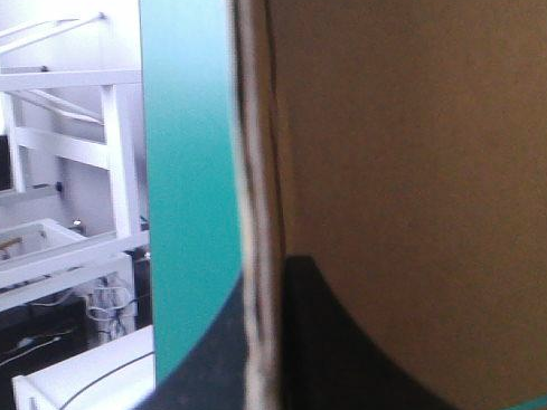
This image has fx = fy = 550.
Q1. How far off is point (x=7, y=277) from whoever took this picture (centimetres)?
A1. 130

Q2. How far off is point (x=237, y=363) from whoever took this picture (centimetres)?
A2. 8

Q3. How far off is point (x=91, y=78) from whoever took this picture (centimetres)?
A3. 127

